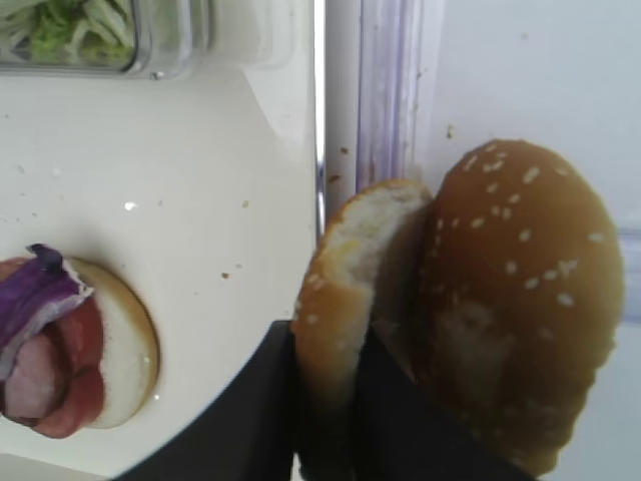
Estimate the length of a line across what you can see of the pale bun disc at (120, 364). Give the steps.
Real span: about 7.2 cm
Opposite edges: (110, 274), (127, 421)
Apparent span = sqrt((127 - 110)^2 + (421 - 274)^2) = 148 px
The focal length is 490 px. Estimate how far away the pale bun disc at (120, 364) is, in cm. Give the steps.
Distance = focal length * real span / apparent span = 490 * 7.2 / 148 = 23.8 cm
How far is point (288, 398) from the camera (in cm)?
9.4
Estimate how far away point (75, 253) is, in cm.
22.4
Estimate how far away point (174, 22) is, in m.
0.137
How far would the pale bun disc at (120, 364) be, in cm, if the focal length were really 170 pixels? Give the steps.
Distance = focal length * real span / apparent span = 170 * 7.2 / 148 = 8.3 cm
